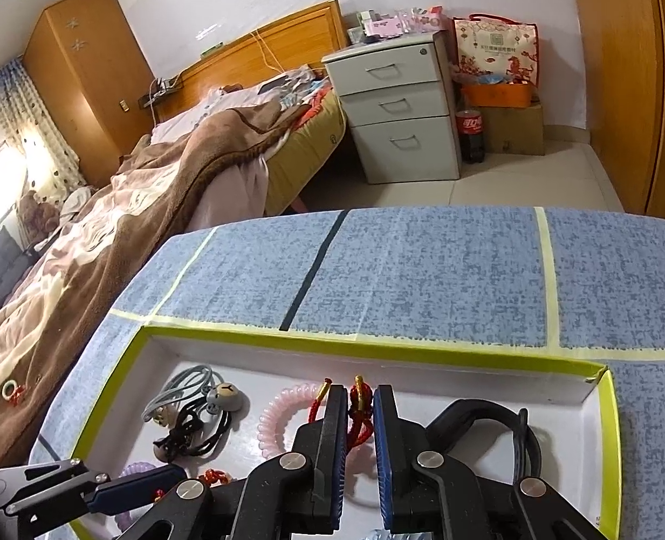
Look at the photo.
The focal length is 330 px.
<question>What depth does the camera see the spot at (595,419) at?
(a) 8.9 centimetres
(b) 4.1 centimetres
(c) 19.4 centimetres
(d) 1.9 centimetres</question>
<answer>(a) 8.9 centimetres</answer>
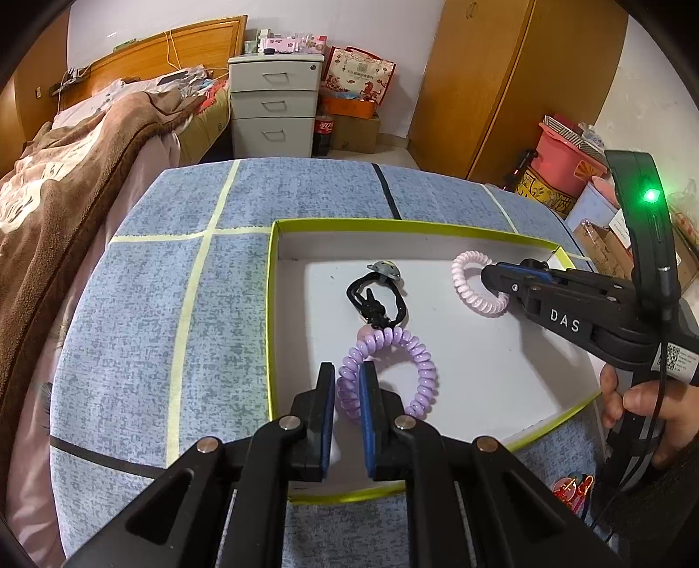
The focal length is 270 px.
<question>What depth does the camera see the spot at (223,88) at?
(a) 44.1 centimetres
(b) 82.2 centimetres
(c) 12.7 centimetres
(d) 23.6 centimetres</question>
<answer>(b) 82.2 centimetres</answer>
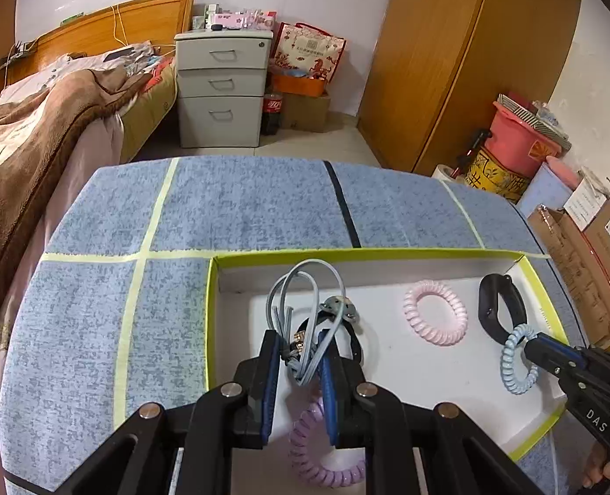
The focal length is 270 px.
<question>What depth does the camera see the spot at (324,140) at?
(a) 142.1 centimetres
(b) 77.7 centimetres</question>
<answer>(a) 142.1 centimetres</answer>
